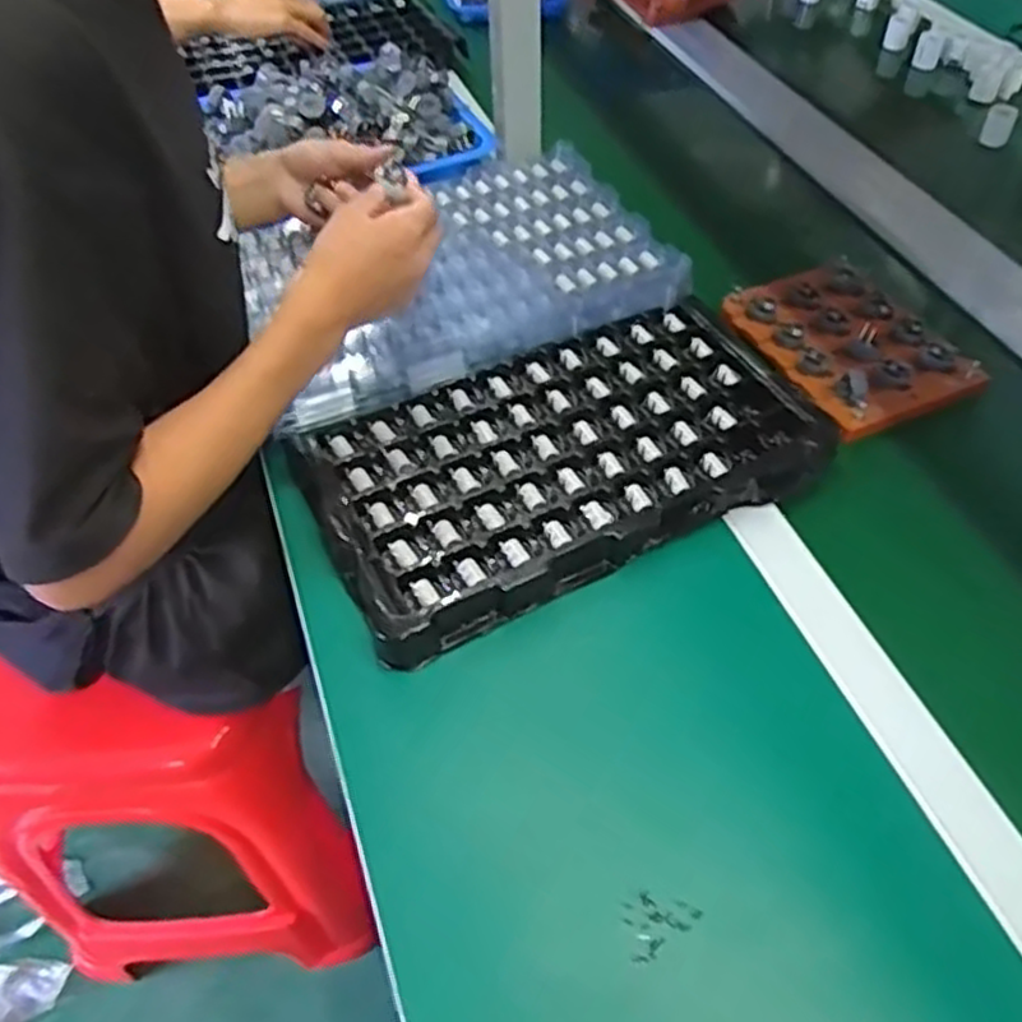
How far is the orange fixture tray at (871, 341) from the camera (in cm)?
72.1
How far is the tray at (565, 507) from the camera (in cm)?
63.8
